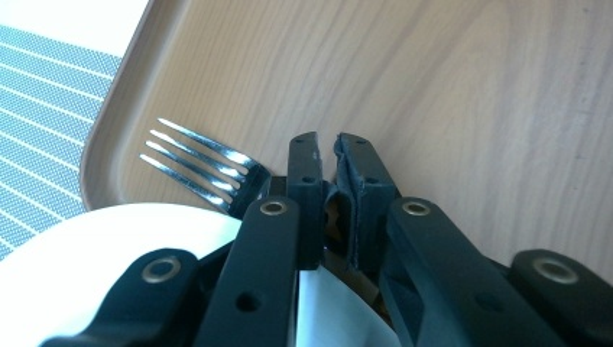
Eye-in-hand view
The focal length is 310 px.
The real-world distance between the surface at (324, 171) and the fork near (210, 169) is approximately 5.3 centimetres.
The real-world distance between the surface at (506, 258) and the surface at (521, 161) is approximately 3.1 centimetres.
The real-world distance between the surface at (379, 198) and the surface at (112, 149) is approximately 12.9 centimetres.
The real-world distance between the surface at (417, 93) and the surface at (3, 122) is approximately 23.3 centimetres.
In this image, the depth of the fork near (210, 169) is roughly 13.1 centimetres.
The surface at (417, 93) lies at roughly 11.2 centimetres from the camera.
